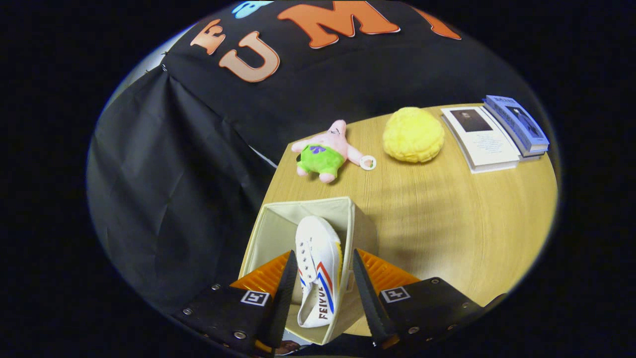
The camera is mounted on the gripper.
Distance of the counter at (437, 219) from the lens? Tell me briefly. 286 mm from the camera.
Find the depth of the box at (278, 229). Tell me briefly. Its depth is about 353 mm.
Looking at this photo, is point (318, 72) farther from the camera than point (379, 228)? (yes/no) Yes.
